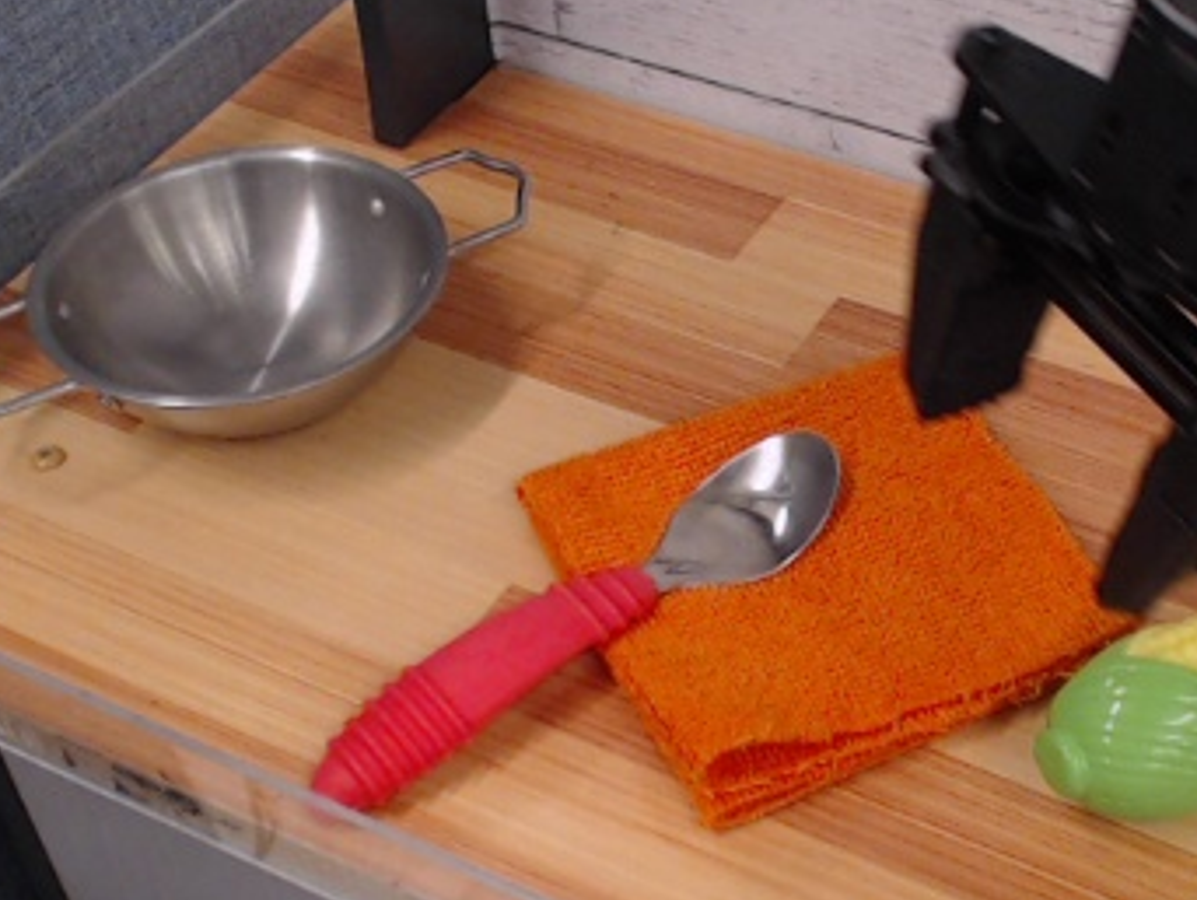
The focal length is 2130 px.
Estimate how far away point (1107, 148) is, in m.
0.335
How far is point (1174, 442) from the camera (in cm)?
34.2
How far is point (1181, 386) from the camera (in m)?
0.350
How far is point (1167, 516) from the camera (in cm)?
34.9
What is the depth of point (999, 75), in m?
0.361
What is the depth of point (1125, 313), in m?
0.355
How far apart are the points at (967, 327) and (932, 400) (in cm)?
1.8
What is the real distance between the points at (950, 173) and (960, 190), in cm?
0.4
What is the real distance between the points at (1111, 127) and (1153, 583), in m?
0.078
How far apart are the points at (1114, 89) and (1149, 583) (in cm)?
8.4
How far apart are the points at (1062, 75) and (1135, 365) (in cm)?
5.2
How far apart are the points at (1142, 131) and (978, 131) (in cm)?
4.7
